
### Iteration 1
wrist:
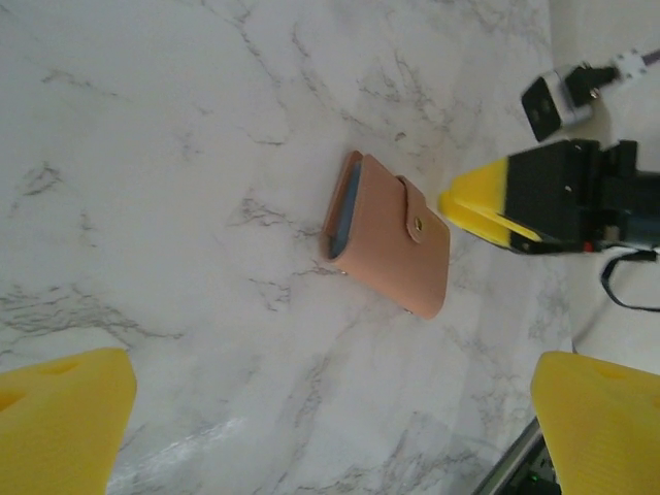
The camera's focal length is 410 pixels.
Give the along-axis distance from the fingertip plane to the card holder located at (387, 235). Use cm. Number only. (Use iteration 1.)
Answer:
14.3

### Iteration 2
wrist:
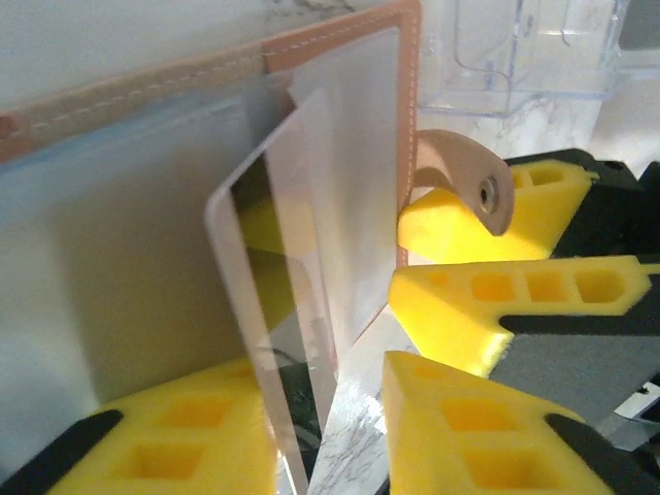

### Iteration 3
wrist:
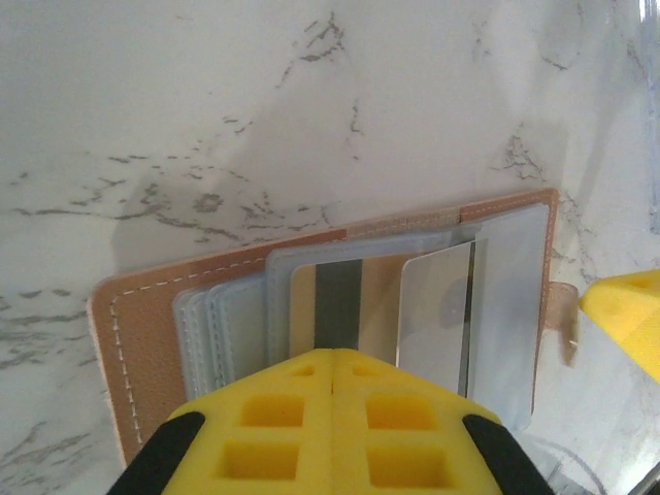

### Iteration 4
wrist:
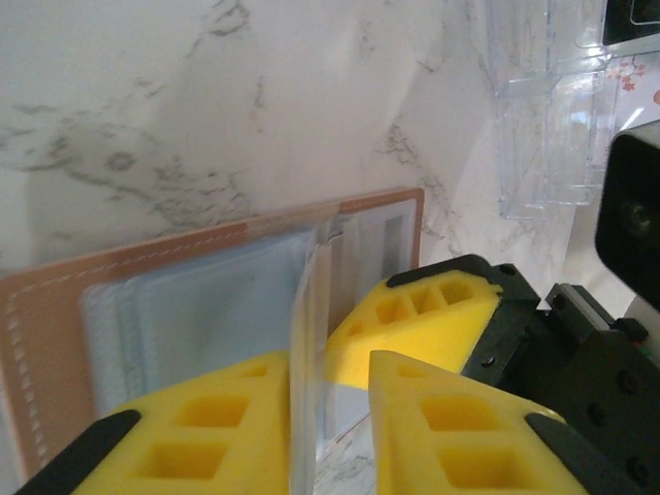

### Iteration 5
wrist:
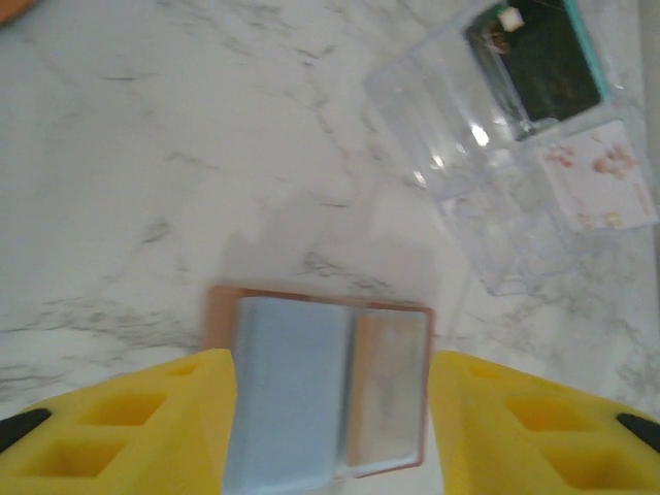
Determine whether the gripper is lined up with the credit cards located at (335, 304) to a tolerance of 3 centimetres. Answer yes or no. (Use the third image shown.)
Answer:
yes
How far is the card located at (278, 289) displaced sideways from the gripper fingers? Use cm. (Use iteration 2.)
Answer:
left by 1.1
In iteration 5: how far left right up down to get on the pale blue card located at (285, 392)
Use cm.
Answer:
left by 2.4, down by 9.0
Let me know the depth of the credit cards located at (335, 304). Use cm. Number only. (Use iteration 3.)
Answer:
9.3
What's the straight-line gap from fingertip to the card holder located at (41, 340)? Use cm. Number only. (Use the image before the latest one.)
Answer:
6.0
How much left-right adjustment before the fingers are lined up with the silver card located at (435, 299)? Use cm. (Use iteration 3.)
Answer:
right by 2.9
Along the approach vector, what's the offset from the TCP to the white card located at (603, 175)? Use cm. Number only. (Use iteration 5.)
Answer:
20.5
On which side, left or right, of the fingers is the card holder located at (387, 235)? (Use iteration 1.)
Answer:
right
